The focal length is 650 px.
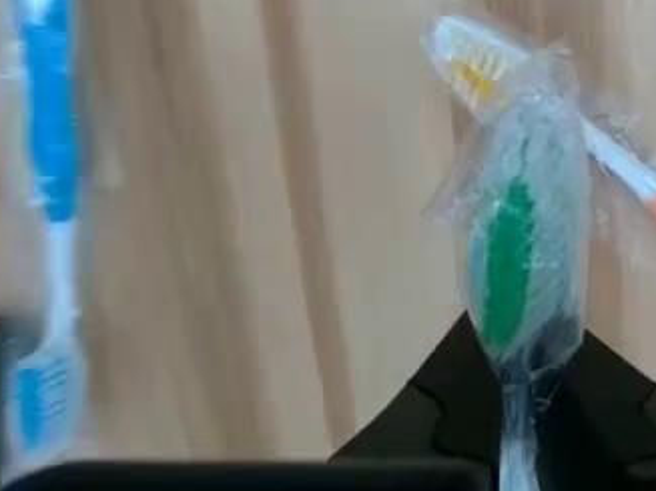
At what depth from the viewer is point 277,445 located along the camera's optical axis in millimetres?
195

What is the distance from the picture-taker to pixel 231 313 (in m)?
0.184

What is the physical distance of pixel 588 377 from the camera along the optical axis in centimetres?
7.3

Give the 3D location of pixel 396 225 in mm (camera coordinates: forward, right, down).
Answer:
(165, 18, -5)

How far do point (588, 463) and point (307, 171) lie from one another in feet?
0.377

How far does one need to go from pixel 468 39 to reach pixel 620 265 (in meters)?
0.068

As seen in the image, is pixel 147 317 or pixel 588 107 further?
pixel 147 317

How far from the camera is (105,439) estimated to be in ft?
0.681

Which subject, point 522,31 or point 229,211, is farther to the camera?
point 229,211

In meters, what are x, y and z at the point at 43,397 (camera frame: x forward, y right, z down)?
(0.188, -0.073, 0.040)

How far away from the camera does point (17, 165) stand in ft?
0.605

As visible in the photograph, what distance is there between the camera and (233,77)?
0.539ft

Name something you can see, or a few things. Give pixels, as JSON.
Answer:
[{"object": "green toothbrush", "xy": [510, 265]}]

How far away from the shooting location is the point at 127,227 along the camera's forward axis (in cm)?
18.4

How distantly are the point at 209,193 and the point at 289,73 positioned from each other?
0.038m

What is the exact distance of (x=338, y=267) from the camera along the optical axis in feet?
0.567

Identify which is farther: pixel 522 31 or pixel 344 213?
pixel 344 213
